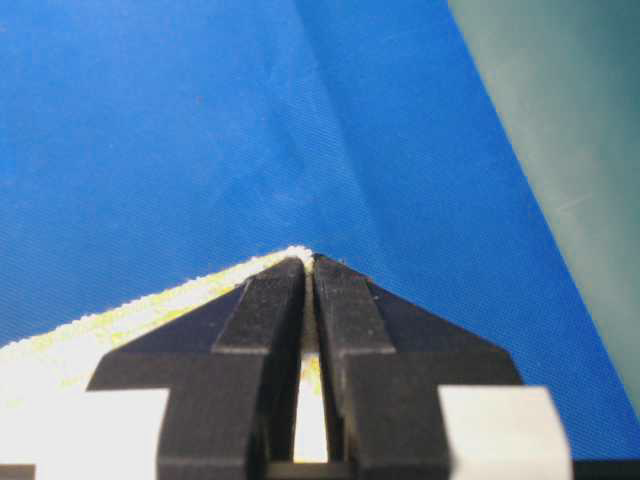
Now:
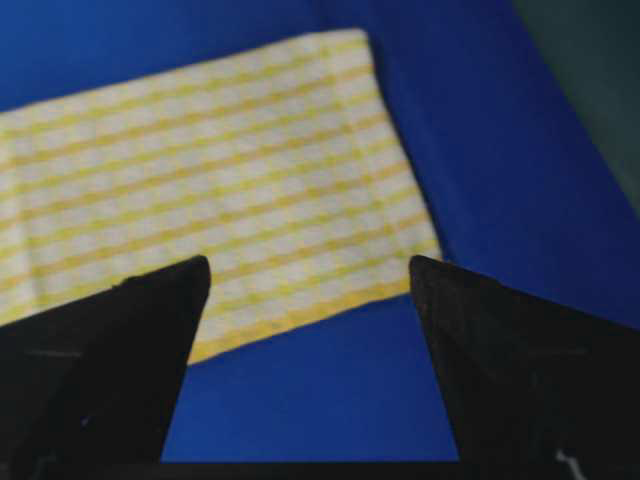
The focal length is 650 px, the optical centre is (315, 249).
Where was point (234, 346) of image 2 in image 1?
out of view
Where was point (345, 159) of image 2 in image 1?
hidden
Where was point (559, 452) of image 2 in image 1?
on the gripper
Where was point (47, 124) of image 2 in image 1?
out of view
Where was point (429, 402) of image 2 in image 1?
out of view
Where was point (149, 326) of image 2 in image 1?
on the gripper
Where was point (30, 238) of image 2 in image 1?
out of view
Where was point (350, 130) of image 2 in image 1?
hidden
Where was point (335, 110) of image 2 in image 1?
hidden
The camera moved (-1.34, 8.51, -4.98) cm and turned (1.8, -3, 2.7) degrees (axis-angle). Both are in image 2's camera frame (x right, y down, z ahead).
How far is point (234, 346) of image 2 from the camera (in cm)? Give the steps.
In image 1: out of view, so can't triangulate
Depth by eye ≈ 27.1 cm
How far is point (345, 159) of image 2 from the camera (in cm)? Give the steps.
In image 1: hidden, so can't triangulate
Depth by eye ≈ 30.4 cm
